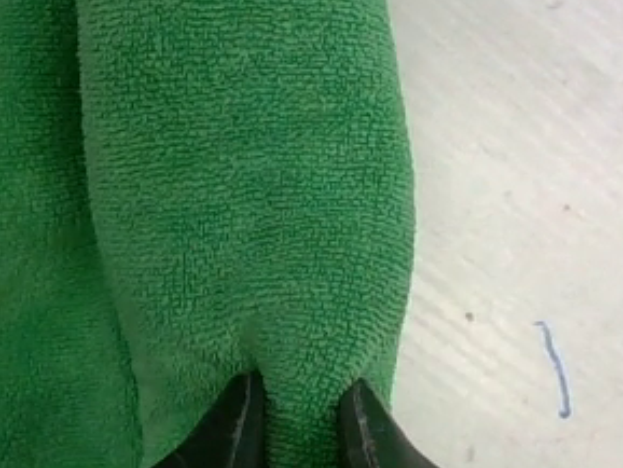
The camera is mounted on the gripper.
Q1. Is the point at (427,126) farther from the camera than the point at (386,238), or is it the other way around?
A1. point at (427,126)

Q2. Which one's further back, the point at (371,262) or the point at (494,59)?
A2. point at (494,59)

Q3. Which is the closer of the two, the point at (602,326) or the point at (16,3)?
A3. point at (16,3)

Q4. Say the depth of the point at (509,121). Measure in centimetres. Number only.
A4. 20.7

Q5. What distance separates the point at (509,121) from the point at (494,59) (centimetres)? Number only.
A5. 1.6

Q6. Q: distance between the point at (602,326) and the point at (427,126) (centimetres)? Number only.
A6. 6.5

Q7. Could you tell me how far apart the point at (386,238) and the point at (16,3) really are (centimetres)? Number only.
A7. 8.5

